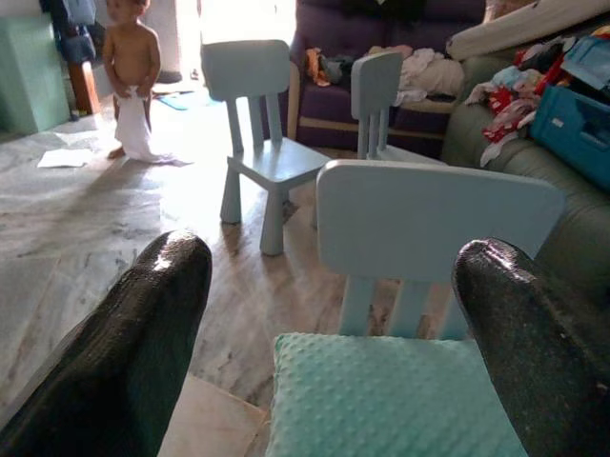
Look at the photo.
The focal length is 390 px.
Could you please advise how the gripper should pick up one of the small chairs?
Grip the top of the backrest firmly and lift slowly, keeping the chair upright and well away from people.
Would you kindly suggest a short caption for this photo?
Small chairs in a cluttered living room
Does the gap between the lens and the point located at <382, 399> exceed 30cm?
yes
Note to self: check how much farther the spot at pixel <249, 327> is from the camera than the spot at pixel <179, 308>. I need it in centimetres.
90cm
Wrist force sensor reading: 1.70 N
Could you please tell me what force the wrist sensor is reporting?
The wrist sensor is reporting a force of 1.70 N.
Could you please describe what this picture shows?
The picture shows a living room with a marble-like floor, small pale chairs, sofas piled with clothes, and a young child standing in the background, seen between two dark gripper fingers.
